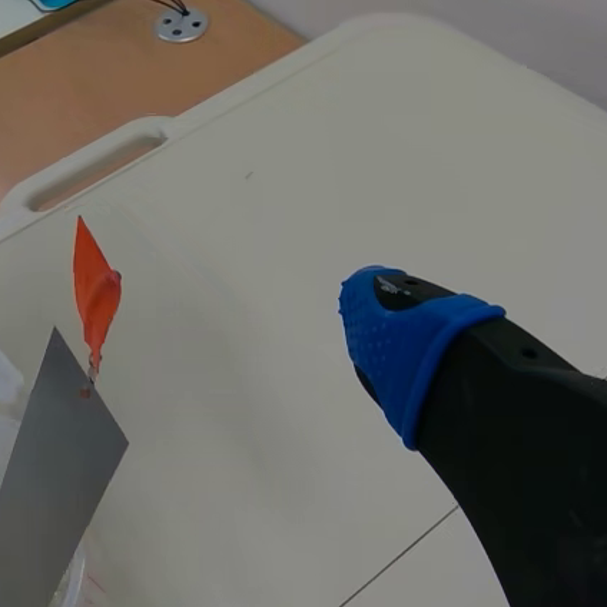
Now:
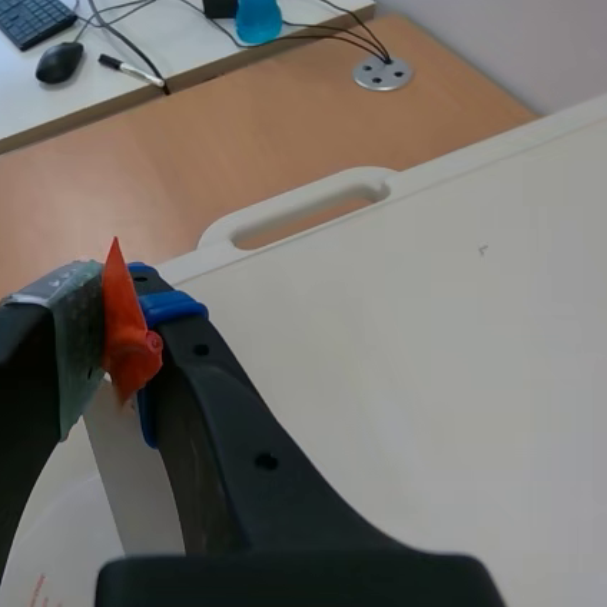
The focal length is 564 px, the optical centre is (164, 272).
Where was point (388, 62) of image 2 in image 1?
[186, 13]
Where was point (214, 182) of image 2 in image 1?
[34, 151]
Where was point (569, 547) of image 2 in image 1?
[324, 410]
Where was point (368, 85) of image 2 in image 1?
[170, 37]
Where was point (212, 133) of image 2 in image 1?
[26, 103]
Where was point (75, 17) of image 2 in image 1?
out of view
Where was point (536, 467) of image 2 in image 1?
[298, 352]
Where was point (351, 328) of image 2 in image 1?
[141, 266]
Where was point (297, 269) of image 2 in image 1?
[89, 221]
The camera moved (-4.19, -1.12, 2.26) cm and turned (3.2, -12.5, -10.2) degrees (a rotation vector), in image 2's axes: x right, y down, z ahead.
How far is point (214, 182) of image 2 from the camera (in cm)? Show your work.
In image 1: (34, 151)
Lens distortion: small
With the camera's turn undone = (34, 151) rotated by (-3.2, 12.5, 10.2) degrees = (179, 176)
Disparity in x = 179 - 214 = -35 px
Pixels from centre = 179 - 164 = 15 px
Depth = (focal length * move right - pixels from centre * move ahead) / disparity = (564 * (-4.19) - 15 * 2.26) / (-35) = (-2363.16 - 33.9) / (-35) = -2397.06 / (-35) = 68.5 cm
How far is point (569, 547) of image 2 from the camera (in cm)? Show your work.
In image 1: (324, 410)
Lens distortion: too large to triangulate
Estimated depth: about 21.7 cm
